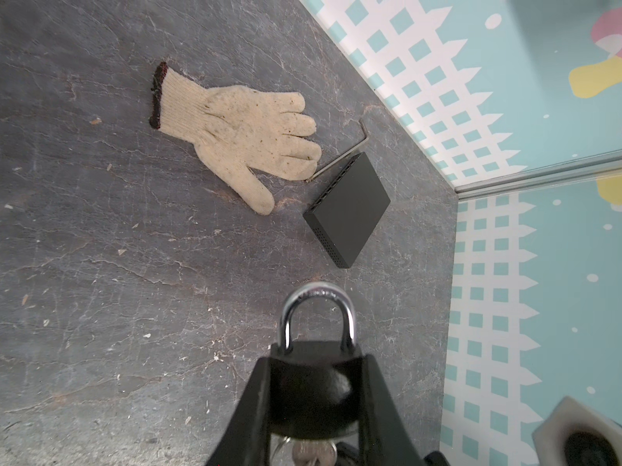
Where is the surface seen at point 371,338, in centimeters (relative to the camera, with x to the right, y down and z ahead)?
(10.1, 16.5, 44.1)

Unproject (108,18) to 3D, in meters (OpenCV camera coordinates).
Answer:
(-0.194, -0.192, 0.244)

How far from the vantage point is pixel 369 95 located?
19.75 inches

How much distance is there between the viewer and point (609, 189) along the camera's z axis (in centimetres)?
53.8

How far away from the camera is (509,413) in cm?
52.1

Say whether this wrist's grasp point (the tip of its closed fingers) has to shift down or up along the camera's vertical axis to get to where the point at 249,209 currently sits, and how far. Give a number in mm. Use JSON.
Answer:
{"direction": "up", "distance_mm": 76}

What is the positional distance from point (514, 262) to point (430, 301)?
0.229 metres

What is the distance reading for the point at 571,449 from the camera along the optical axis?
0.367ft

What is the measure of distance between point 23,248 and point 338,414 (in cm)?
26.0

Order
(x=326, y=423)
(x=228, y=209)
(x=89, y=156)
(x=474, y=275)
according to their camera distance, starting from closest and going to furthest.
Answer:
(x=326, y=423) < (x=89, y=156) < (x=228, y=209) < (x=474, y=275)

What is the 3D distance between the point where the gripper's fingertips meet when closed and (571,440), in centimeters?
11.7

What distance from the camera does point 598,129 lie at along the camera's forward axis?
504mm

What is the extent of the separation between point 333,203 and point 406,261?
0.241m

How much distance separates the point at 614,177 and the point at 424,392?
1.887 ft

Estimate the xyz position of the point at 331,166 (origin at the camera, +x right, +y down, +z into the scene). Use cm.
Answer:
(3.3, -10.0, 41.2)

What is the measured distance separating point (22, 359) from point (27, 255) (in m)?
0.071

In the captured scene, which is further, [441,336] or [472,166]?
[472,166]

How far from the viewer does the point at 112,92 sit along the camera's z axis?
0.241 m

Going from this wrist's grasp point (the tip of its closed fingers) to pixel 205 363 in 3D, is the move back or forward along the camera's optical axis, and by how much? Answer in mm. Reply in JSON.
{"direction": "forward", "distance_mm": 178}

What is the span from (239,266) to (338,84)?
0.335 metres

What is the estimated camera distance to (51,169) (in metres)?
0.212

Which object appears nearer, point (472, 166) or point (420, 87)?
point (420, 87)

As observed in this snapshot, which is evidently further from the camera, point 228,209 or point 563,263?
point 563,263

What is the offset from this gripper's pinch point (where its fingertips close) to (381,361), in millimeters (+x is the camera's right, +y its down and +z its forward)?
(122, 157, 358)

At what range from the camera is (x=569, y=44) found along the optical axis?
0.402m

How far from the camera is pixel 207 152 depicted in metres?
0.286

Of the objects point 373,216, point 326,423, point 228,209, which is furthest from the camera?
point 373,216
